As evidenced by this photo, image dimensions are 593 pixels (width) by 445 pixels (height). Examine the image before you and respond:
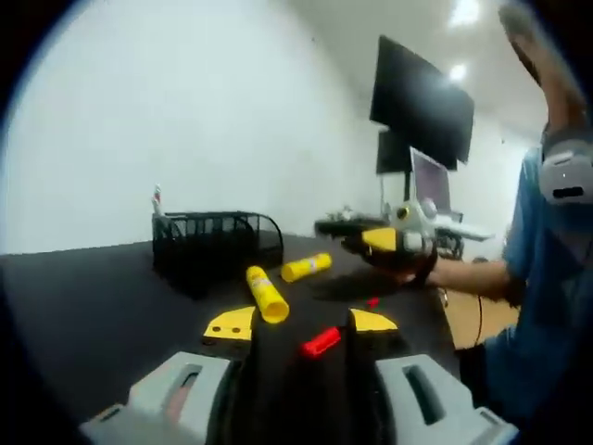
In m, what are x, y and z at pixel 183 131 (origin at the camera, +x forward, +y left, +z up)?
(0.514, 0.381, 0.298)

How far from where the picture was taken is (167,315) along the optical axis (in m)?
0.164

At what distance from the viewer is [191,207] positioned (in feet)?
1.963

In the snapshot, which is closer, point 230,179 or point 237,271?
point 237,271

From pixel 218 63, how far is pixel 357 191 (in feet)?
6.800

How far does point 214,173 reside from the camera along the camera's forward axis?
26.34 inches

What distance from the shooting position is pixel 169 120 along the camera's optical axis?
0.453m

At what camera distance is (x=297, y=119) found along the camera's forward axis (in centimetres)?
110.2

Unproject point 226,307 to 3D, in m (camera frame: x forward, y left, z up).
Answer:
(0.211, 0.089, -0.104)

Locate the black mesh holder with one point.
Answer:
(215, 243)

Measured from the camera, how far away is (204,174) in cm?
62.8

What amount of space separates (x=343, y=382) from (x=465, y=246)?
2.633 meters

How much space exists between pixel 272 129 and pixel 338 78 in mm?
1346

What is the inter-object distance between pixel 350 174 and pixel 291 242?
5.383ft

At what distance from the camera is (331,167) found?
1.600 m

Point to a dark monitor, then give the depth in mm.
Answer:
(422, 104), 527 mm

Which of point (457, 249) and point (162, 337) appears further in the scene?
point (457, 249)

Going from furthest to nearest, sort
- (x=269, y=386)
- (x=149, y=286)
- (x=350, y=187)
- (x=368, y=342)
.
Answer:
(x=350, y=187), (x=149, y=286), (x=269, y=386), (x=368, y=342)

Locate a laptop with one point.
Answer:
(428, 181)

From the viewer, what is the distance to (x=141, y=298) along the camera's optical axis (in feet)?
0.580
